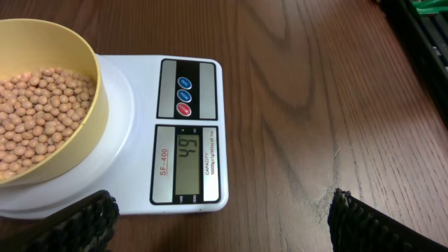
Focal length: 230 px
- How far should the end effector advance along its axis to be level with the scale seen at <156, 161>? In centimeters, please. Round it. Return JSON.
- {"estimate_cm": 8}
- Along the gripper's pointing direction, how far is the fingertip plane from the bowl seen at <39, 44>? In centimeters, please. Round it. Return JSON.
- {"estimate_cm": 11}
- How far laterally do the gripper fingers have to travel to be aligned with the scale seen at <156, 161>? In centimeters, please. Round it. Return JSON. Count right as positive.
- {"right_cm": -6}
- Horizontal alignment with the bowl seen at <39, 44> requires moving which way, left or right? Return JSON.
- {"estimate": "left"}
